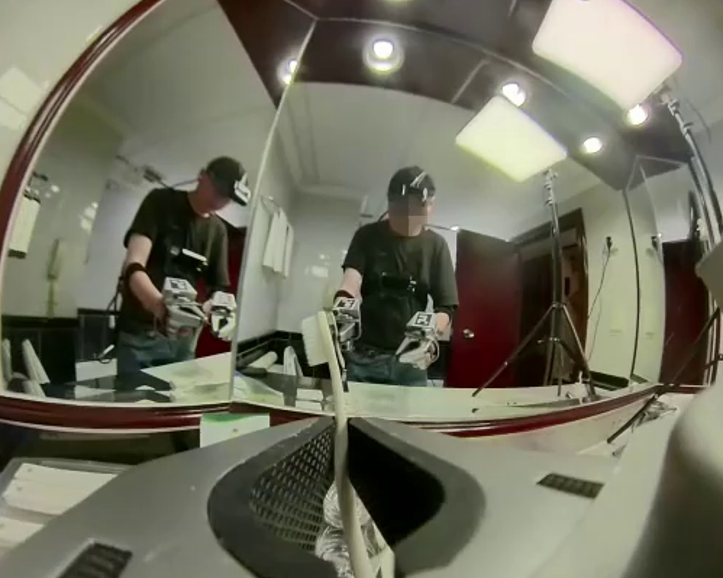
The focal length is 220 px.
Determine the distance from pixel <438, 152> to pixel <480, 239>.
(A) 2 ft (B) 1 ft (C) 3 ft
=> C
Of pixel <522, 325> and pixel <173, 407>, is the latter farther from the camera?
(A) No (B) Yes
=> A
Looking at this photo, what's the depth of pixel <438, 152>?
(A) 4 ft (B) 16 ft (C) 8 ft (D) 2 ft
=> A
